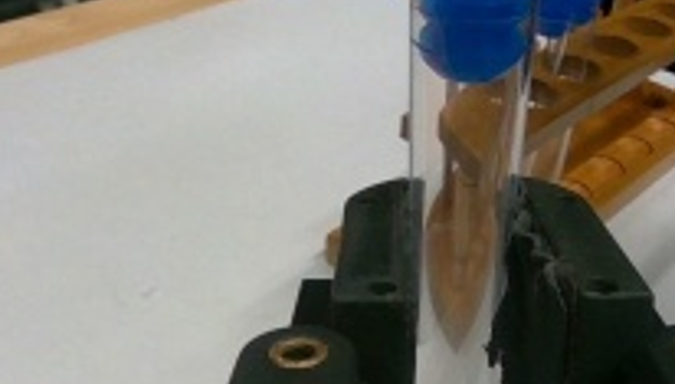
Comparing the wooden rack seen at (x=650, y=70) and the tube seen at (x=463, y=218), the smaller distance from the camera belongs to the tube.
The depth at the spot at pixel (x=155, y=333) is 10 inches.
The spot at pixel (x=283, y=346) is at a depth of 3 inches.
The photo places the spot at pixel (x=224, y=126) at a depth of 15 inches.
